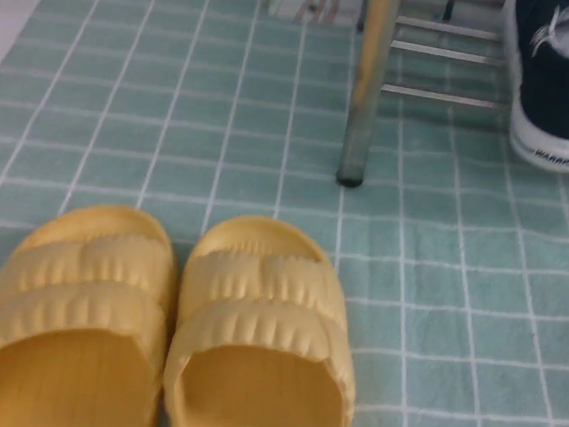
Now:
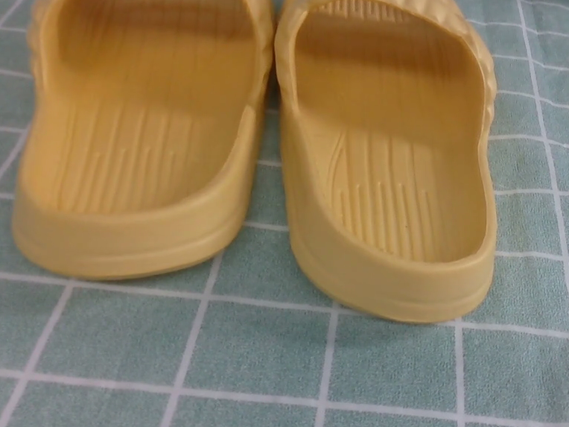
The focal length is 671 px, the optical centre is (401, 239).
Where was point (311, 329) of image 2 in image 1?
out of view
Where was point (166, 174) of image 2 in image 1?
out of view
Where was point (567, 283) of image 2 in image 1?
out of view
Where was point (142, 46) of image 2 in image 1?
[51, 356]
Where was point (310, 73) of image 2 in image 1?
[199, 369]
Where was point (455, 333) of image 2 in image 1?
out of view
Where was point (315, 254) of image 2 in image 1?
out of view
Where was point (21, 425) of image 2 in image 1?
out of view
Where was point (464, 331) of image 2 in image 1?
out of view
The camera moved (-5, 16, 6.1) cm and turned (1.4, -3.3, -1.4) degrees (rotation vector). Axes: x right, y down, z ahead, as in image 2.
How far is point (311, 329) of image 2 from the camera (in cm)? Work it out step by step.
Same point in image 1: out of view, so can't triangulate
Depth by eye ≈ 24.3 cm
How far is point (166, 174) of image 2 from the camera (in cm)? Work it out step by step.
Same point in image 1: out of view, so can't triangulate
Depth by eye ≈ 26.7 cm
